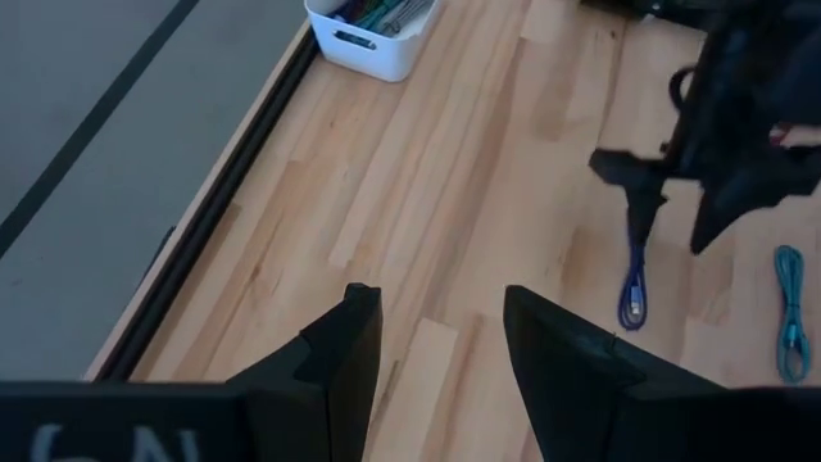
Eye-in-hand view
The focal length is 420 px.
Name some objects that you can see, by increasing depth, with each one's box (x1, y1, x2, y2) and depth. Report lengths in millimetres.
1. teal cable: [775, 245, 811, 385]; 485 mm
2. white plastic bin: [305, 0, 444, 82]; 504 mm

